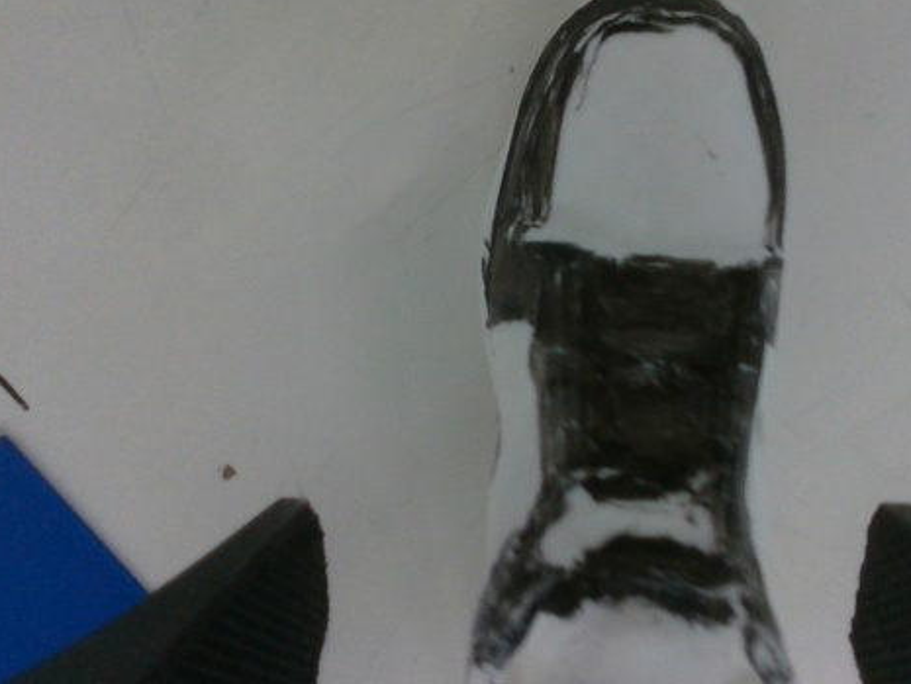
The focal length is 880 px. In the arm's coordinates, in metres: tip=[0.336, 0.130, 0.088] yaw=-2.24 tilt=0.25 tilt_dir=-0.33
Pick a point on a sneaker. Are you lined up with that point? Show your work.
Sneaker: at (631, 371)
Where the gripper would land: (596, 517)
Error right in the picture ≈ 0.006 m
Error up in the picture ≈ 0.021 m
Picture right, in the arm's axes = (cos(yaw), sin(yaw)) = (cos(-2.24), sin(-2.24)) = (-0.620, -0.784)
Picture up, in the arm's axes = (-sin(yaw), cos(yaw)) = (0.784, -0.620)
Move = error right × picture right + error up × picture up = 0.006 × (-0.620, -0.784) + 0.021 × (0.784, -0.620) = (0.013, -0.018) m
Target = tip + move = (0.336, 0.130) + (0.013, -0.018) = (0.349, 0.112) m
Distance to move = √(0.013² + (-0.018)²) = 0.022 m
Lined up (within 0.02 m)? 0.022 ≥ 0.02, so no
